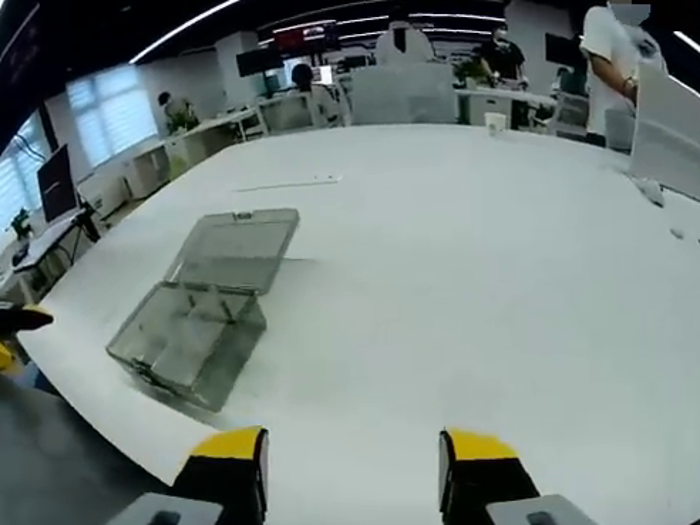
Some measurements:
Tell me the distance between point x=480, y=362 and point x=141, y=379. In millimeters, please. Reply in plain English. ~354 millimetres
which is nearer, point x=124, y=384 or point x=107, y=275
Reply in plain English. The closer one is point x=124, y=384.
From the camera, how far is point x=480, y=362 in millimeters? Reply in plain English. The camera is 233 millimetres from point x=480, y=362.
